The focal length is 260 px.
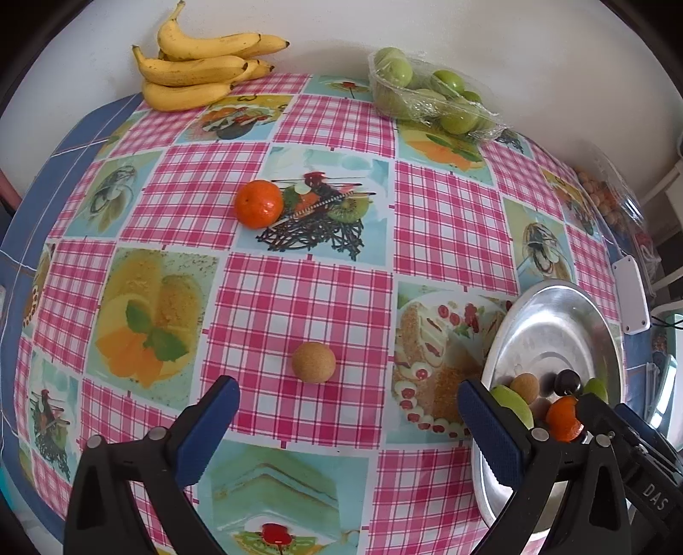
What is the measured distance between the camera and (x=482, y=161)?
0.837 ft

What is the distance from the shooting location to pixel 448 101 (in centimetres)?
21.7

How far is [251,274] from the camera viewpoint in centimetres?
17.8

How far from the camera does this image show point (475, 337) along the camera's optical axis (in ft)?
0.606

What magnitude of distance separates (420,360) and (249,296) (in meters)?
0.127

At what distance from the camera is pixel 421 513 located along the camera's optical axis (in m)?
0.137

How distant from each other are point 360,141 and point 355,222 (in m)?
0.107

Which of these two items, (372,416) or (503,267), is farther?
(503,267)

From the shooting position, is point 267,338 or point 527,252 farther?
point 527,252

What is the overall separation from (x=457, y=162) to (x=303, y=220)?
0.189 metres

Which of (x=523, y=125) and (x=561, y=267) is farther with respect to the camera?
(x=523, y=125)

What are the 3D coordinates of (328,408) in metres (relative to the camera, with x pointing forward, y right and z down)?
(0.157, -0.011, 0.069)

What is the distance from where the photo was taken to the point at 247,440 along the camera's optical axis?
143 millimetres

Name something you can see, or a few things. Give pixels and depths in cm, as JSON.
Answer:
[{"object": "brown round fruit", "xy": [313, 362], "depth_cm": 14.4}, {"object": "bowl", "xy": [555, 308], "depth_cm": 19.0}, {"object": "loose orange", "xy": [258, 203], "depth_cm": 16.7}]

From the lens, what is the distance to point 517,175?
0.262 m

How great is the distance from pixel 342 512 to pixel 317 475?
3.4 centimetres

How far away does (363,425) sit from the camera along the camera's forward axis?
15.6 cm

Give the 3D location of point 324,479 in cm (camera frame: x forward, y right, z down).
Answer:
(14.1, -1.4, 11.5)
